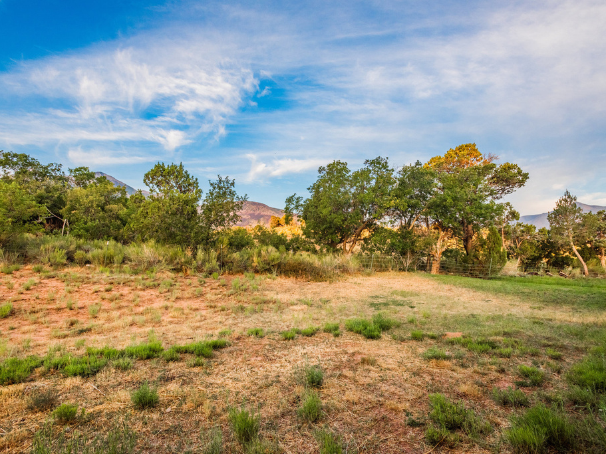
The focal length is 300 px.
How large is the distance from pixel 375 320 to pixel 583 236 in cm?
2262

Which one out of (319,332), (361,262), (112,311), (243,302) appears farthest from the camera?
(361,262)

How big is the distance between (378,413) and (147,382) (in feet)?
9.11

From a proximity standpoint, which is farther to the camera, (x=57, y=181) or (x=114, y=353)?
(x=57, y=181)

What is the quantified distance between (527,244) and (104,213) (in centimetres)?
3330

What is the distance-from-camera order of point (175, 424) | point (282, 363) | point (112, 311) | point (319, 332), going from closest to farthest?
point (175, 424) → point (282, 363) → point (319, 332) → point (112, 311)

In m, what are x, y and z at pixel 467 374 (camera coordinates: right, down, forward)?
(2.21, 1.98, 4.10)

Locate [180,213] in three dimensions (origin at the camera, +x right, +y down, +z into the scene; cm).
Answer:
(-599, -64, 1450)

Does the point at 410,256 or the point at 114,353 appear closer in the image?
the point at 114,353

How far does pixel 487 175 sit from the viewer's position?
965 inches

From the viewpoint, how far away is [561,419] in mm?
2687

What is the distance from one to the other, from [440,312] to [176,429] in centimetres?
724

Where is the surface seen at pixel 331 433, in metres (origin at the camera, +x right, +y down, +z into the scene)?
(0.25, 1.87, 2.72)

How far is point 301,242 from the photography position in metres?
19.2

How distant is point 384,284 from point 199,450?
12.2 m

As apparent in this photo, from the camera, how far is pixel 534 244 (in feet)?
82.5

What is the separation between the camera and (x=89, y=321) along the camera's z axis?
6.55 m

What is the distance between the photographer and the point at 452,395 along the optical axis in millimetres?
3525

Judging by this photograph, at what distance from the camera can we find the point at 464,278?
16.7 m

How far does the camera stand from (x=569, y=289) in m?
12.4

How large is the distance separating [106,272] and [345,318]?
31.3 ft

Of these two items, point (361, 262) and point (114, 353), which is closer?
point (114, 353)

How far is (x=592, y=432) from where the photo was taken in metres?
2.57
